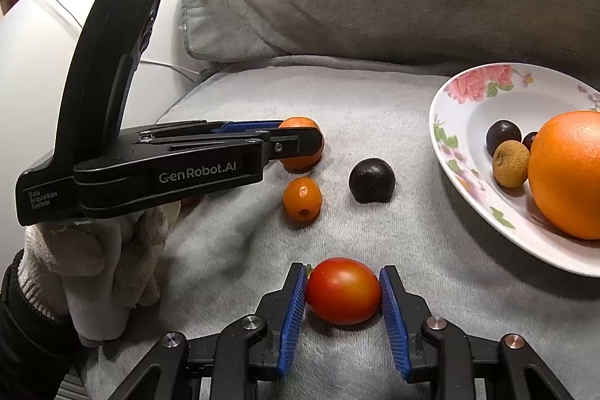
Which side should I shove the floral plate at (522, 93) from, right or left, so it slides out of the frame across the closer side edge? left
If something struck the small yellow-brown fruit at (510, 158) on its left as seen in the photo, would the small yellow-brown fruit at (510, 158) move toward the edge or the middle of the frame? the edge
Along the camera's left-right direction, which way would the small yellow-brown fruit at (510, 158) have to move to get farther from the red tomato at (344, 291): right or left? right
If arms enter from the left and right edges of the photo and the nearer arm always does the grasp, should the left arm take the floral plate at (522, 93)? no
